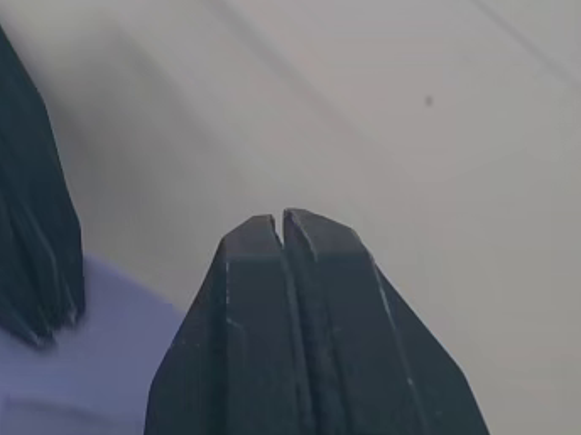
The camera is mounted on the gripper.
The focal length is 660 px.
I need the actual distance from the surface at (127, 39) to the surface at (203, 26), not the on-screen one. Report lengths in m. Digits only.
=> 0.027
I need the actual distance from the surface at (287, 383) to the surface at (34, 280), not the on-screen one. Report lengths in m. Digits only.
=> 0.066
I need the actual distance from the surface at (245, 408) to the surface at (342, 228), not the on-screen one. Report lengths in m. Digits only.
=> 0.033
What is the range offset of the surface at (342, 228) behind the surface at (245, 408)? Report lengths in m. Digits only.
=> 0.028
